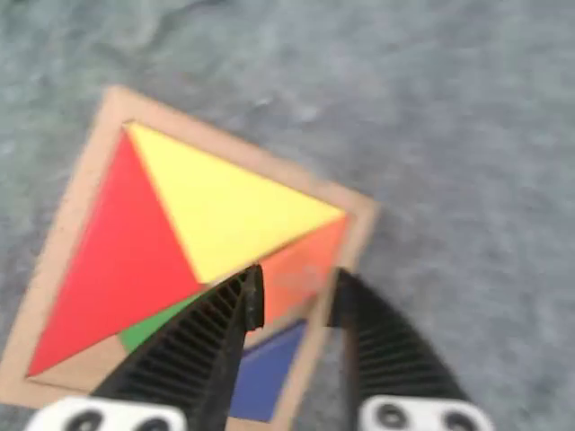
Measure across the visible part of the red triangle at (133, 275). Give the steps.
True size ~ 4.5 cm
Edges: (76, 253), (186, 297)
Size in the image = sqrt((186 - 76)**2 + (297 - 253)**2) = 118 px
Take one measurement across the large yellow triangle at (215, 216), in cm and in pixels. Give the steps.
True size ~ 4.6 cm
Edges: (194, 267), (237, 166)
Size in the image = sqrt((237 - 194)**2 + (267 - 166)**2) = 110 px
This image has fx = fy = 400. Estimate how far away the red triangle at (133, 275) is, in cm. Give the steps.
Depth = focal length * true size / size in the image = 400 * 4.5 / 118 = 15.3 cm
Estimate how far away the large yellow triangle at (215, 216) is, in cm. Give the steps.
Depth = focal length * true size / size in the image = 400 * 4.6 / 110 = 16.7 cm
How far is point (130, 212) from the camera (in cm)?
15.6
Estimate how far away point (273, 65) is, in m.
0.168
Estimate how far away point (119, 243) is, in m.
0.157
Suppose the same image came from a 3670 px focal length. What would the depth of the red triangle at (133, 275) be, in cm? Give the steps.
Depth = focal length * true size / size in the image = 3670 * 4.5 / 118 = 140.0 cm
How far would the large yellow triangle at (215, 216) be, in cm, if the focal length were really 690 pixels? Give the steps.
Depth = focal length * true size / size in the image = 690 * 4.6 / 110 = 28.9 cm
